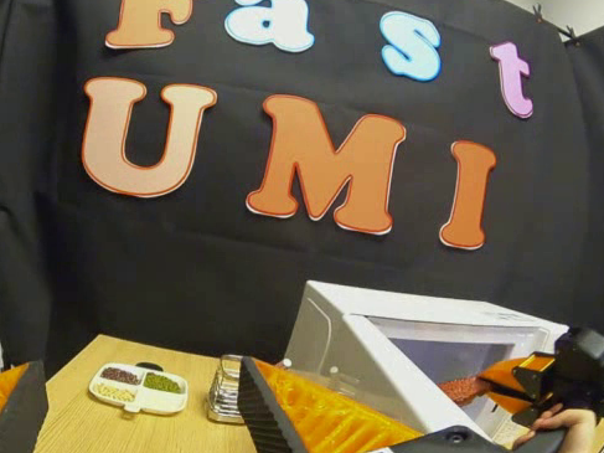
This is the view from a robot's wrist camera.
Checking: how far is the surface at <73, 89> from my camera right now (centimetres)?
82.0 centimetres

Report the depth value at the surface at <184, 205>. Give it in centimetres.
87.4 centimetres

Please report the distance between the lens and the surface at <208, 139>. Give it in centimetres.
87.5 centimetres

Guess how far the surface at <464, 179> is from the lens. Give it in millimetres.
1042 millimetres

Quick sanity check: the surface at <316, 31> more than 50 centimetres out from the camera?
Yes

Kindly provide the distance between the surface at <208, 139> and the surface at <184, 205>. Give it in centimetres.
18.3 centimetres

